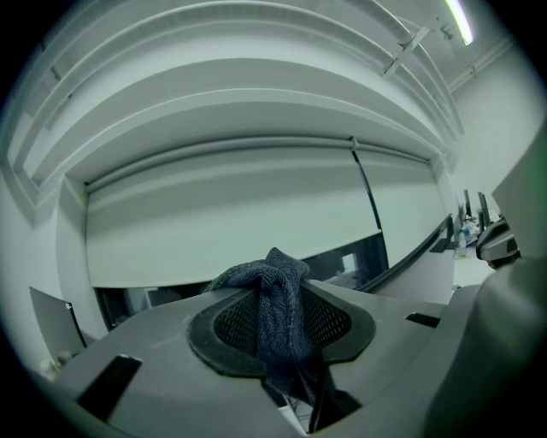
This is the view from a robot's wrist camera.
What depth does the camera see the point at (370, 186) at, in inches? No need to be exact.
Looks like 28in.
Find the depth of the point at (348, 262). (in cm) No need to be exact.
Its depth is about 59cm.
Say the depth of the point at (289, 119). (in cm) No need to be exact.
Estimated at 52cm.
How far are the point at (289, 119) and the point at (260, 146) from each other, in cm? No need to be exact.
approx 20cm
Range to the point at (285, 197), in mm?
Approximately 576mm.
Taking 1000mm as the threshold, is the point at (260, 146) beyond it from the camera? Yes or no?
No.
